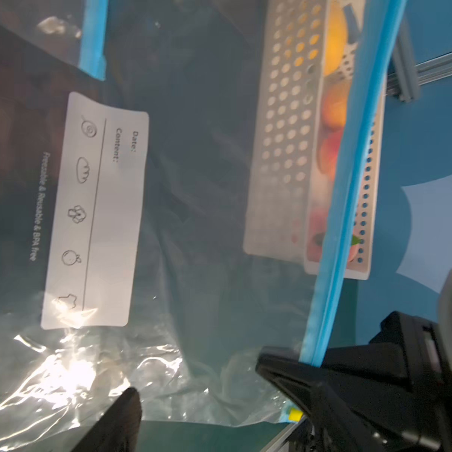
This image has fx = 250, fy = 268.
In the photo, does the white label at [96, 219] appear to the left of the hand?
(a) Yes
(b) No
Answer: a
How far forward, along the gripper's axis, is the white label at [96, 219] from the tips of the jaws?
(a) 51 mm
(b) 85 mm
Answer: b
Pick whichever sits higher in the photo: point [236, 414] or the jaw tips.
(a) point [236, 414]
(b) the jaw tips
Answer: b
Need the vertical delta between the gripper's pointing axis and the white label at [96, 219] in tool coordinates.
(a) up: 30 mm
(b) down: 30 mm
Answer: a
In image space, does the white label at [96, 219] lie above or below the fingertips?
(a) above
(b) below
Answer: a
